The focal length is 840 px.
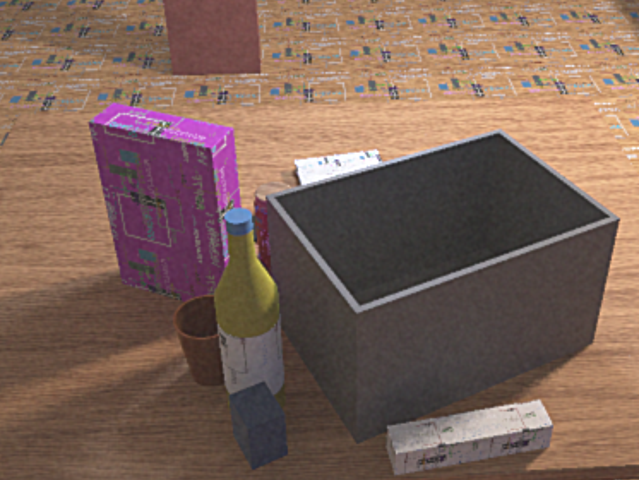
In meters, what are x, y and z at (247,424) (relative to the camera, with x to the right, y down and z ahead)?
(-0.083, 0.215, 1.000)

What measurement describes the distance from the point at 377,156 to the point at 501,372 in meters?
0.572

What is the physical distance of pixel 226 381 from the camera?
1077 millimetres

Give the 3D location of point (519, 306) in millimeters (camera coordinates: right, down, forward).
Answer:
(255, 84, 1060)

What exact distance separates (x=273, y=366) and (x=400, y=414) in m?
0.172

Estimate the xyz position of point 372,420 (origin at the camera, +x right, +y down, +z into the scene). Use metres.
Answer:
(0.067, 0.224, 1.052)

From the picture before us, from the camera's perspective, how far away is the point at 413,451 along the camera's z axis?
3.292 feet

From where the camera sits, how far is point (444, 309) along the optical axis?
0.996 m

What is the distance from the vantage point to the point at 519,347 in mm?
1110

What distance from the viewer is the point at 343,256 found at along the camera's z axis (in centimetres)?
123.2

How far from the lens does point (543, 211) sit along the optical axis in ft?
3.902

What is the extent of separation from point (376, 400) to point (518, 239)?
388 mm

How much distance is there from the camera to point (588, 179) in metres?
1.523

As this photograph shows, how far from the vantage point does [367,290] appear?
1.291 metres

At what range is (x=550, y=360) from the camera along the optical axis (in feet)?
3.814

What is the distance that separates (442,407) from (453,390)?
0.029 metres

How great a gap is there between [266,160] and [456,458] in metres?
0.762
